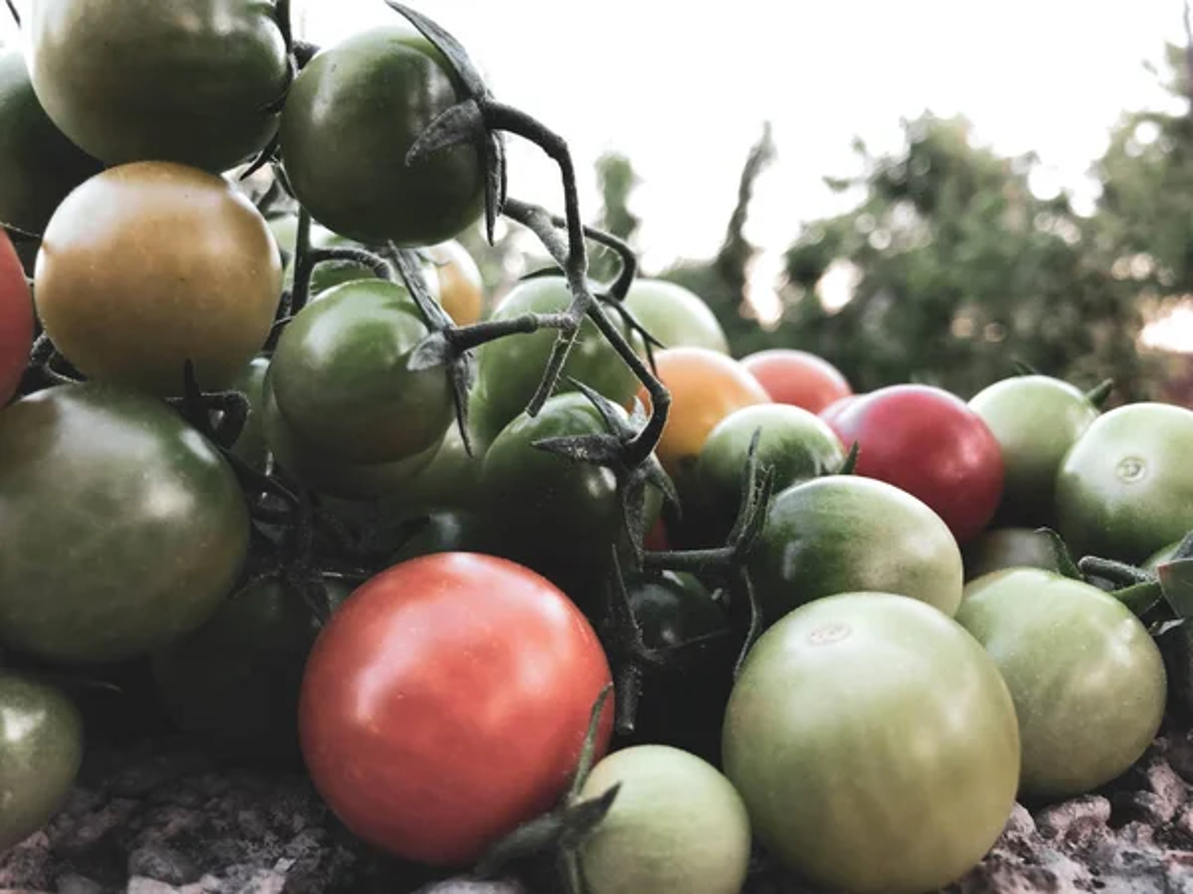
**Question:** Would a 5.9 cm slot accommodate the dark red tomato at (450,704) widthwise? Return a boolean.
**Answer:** True

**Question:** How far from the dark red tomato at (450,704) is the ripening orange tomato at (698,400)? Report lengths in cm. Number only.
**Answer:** 8.7

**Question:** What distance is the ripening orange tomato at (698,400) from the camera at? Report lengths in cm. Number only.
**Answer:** 26.9

